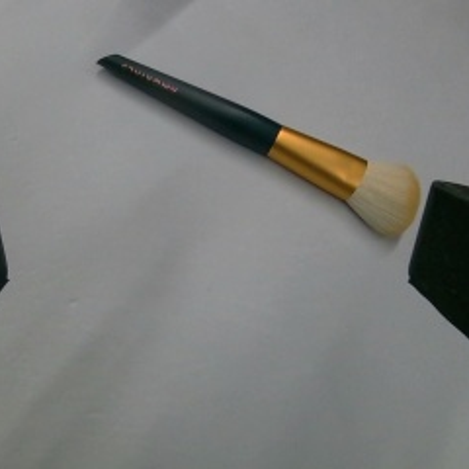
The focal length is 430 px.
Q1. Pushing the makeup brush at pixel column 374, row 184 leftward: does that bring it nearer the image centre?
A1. yes

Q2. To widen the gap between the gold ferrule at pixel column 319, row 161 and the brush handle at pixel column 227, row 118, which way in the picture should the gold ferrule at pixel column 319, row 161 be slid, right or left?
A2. right

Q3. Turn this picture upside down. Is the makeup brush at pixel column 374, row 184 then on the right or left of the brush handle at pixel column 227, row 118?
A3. left

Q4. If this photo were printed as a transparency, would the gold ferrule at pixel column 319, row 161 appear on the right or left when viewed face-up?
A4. right

